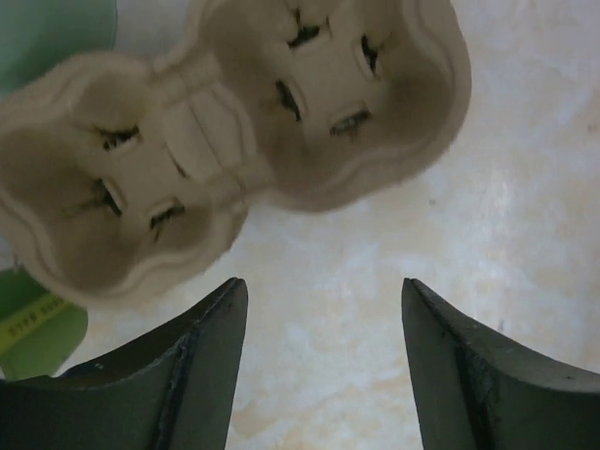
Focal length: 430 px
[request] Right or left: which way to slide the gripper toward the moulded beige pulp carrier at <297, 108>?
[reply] The answer is left.
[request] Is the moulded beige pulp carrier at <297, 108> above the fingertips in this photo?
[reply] Yes.
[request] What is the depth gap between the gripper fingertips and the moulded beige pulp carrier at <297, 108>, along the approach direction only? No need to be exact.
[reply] Estimated 10 centimeters.
